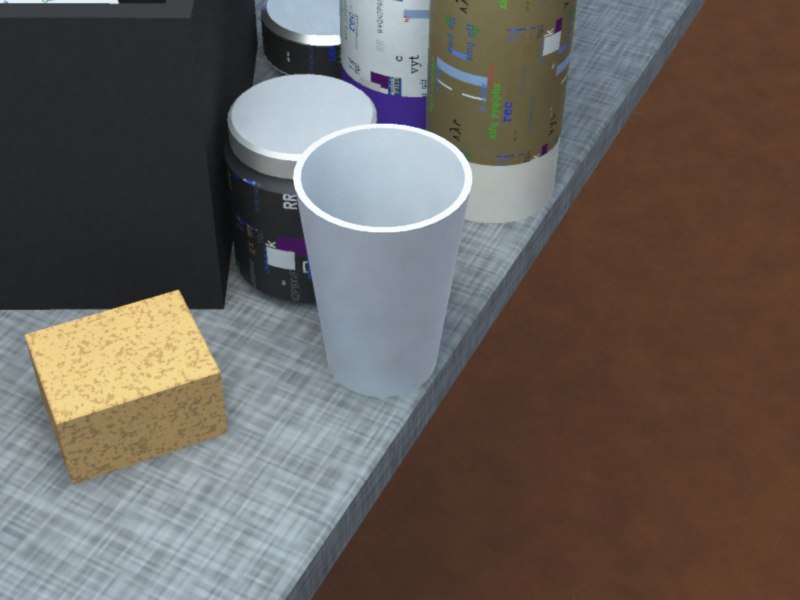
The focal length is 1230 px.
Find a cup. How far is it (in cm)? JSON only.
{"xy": [380, 267], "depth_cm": 52.3}
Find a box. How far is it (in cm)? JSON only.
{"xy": [127, 385], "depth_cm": 53.8}
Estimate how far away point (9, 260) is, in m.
0.61
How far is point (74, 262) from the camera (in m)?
0.61
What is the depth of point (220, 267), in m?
0.62
